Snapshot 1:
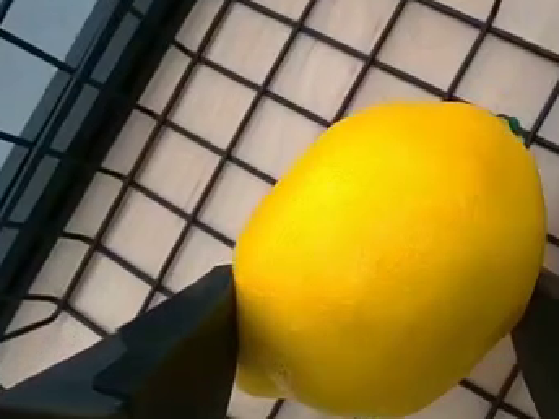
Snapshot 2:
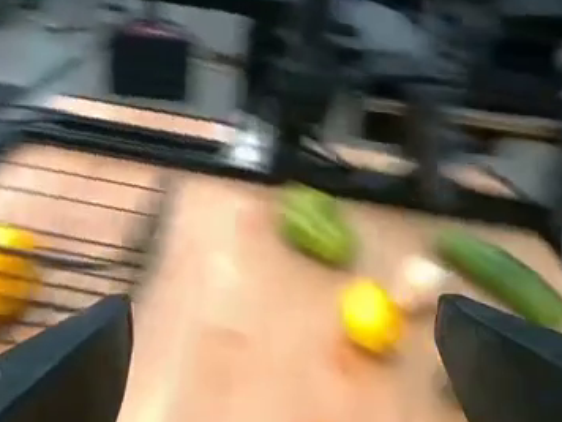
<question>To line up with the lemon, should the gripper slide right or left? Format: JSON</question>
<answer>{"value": "right"}</answer>
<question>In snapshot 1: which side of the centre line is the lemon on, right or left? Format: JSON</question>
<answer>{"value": "right"}</answer>
